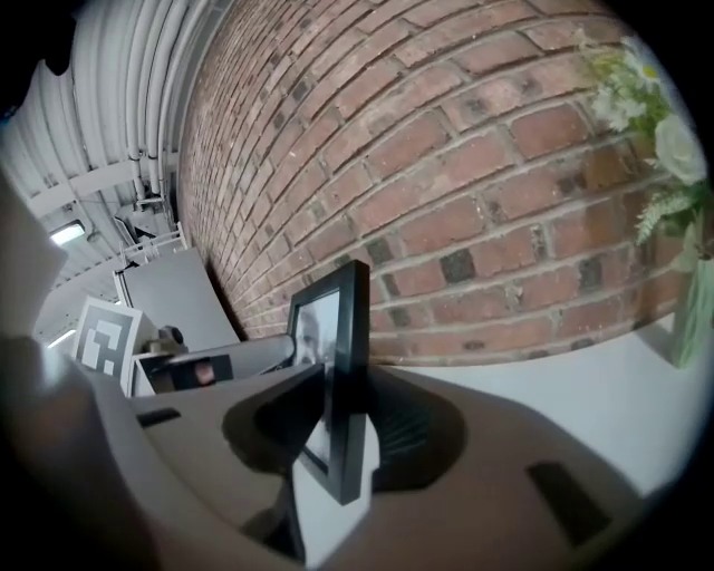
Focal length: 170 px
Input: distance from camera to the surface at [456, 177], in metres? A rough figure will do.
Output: 0.16 metres
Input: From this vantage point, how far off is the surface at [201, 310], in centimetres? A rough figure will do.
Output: 77 centimetres
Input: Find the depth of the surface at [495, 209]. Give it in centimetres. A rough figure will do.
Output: 15 centimetres
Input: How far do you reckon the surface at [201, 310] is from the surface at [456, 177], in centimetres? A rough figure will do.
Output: 119 centimetres
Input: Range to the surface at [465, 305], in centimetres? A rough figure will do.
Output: 21 centimetres
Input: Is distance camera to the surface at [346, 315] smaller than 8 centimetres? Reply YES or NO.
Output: NO
